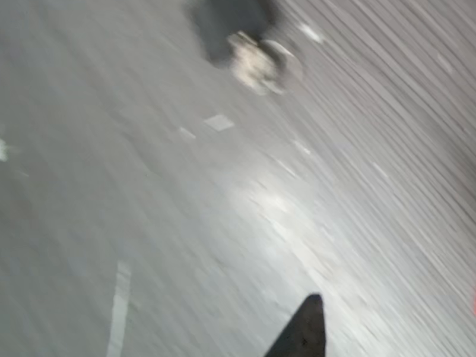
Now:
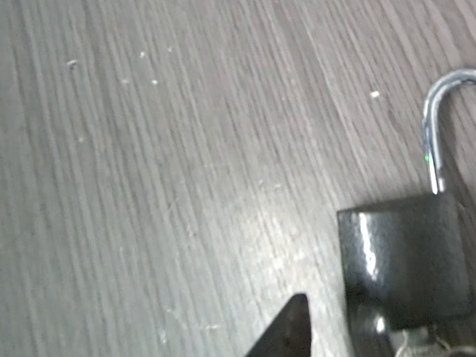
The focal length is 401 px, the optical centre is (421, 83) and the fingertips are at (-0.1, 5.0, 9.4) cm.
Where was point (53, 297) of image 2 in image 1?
[51, 138]
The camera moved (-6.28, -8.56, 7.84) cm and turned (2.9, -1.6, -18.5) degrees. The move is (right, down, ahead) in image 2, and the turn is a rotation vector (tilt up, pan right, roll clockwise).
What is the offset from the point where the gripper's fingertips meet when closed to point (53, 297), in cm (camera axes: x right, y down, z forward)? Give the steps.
In image 1: (51, 138)
Lens distortion: small
With the camera's turn undone = (51, 138) rotated by (-2.9, 1.6, 18.5) degrees = (69, 41)
Parallax in y = 41 - 297 = -256 px
Pixels from centre = 41 - 83 = -42 px
Depth = (focal length · move down - pixels from centre · move ahead) / parallax = (401 · (-8.56) - (-42) · 7.84) / (-256) = (-3432.56 - (-329.28)) / (-256) = -3103.28 / (-256) = 12.1 cm
Right of the camera ≈ -11.2 cm
Down from the camera ≈ 6.1 cm
Offset = (right, down, depth) - fingertips = (-11.2, 6.1, 12.1) - (-0.1, 5.0, 9.4) = (-11.1, 1.1, 2.7) cm
Is that point where the fingertips would close? no
